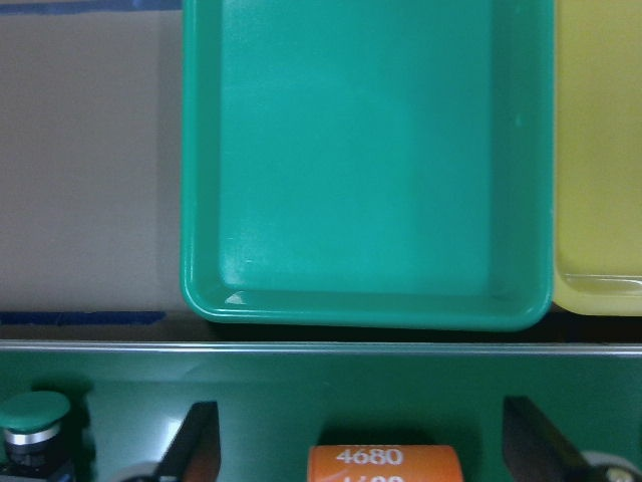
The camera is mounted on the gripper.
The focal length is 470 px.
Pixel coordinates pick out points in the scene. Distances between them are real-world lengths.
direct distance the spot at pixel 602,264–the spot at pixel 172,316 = 316 mm
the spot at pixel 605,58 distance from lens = 334 mm
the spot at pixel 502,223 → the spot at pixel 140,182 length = 265 mm
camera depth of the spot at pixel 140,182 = 348 mm
